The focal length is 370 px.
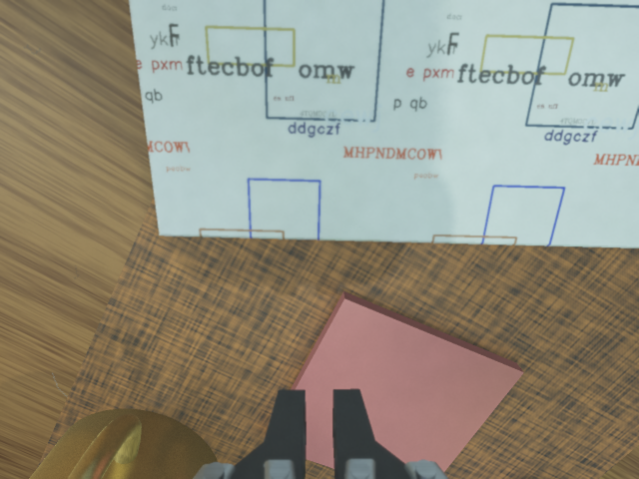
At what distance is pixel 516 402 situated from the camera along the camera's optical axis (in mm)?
190

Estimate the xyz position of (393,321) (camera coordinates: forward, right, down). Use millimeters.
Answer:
(165, 34, 37)

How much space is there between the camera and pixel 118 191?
15.3cm

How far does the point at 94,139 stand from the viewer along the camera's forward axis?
5.74 inches

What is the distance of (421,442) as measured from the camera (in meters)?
0.190

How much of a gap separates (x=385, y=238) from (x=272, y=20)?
2.42 inches

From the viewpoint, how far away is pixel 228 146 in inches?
3.73

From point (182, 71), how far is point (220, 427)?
179 millimetres

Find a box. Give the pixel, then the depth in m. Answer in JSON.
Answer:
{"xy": [393, 119], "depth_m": 0.092}

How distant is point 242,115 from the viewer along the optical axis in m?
0.092

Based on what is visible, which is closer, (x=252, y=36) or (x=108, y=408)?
(x=252, y=36)

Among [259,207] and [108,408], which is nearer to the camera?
[259,207]

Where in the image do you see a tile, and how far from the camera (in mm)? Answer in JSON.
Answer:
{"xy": [400, 383], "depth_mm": 177}

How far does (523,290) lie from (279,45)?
0.149 metres

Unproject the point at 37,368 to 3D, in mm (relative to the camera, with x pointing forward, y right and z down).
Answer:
(184, -142, 65)

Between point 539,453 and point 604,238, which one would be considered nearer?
point 604,238

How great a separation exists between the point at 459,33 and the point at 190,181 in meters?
0.076

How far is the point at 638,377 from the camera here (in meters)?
0.185

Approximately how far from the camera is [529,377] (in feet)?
0.606
